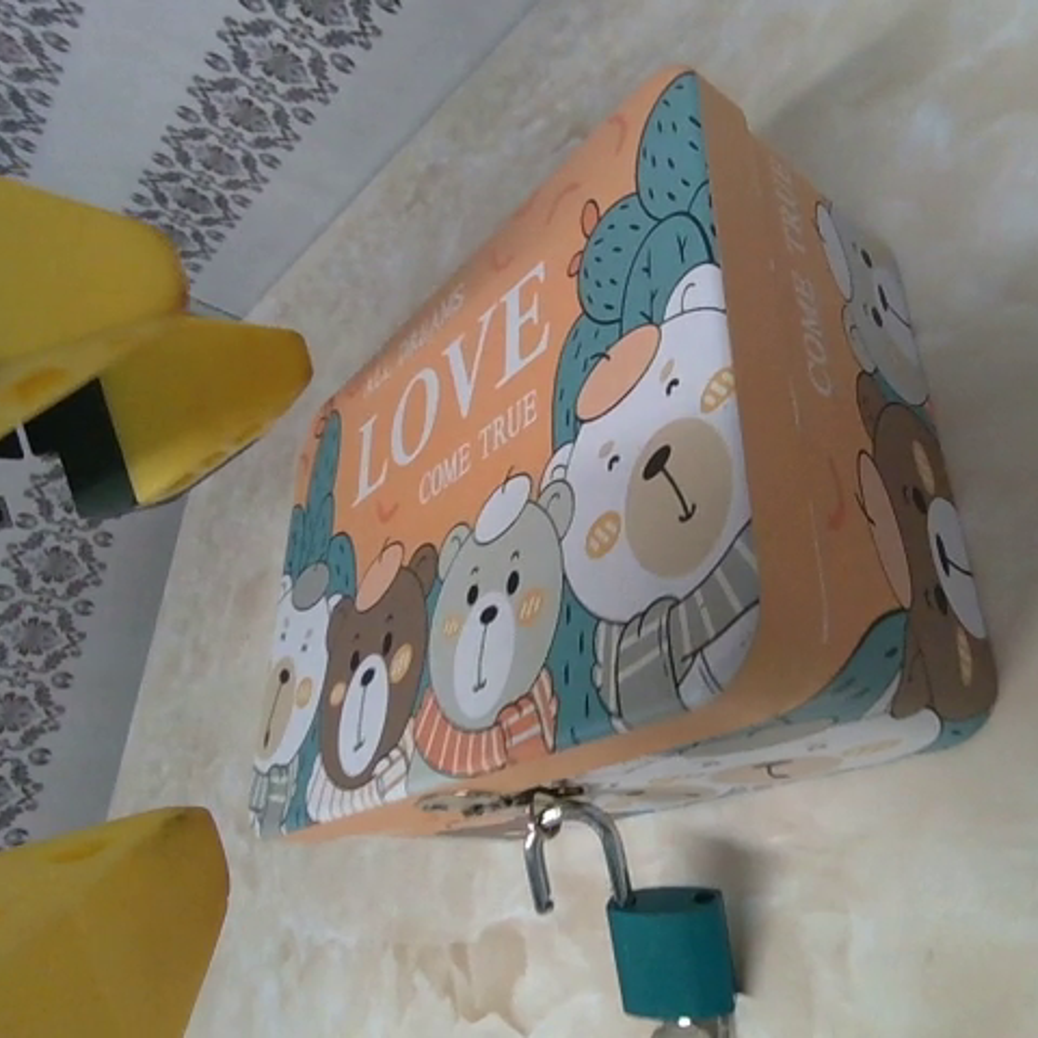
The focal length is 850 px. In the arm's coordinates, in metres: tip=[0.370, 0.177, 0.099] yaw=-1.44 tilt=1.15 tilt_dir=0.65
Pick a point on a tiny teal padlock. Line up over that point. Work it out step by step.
Tiny teal padlock: pixel (671, 946)
Spot straight below the gripper: (1021, 880)
Gap right in the image: about -0.066 m
Gap up in the image: about -0.009 m
Image right, in the arm's axes = (cos(yaw), sin(yaw)) = (cos(-1.44), sin(-1.44)) = (0.130, -0.991)
Image up, in the arm's axes = (-sin(yaw), cos(yaw)) = (0.991, 0.130)
Move = gap right * image right + gap up * image up = -0.066 * (0.130, -0.991) + (-0.009) * (0.991, 0.130) = (-0.017, 0.064) m
Goal = tip + move = (0.370, 0.177) + (-0.017, 0.064) = (0.353, 0.241) m
Distance to move = sqrt((-0.017)^2 + 0.064^2) = 0.066 m
Already lined up (within 0.02 m)? 0.066 >= 0.02, so no
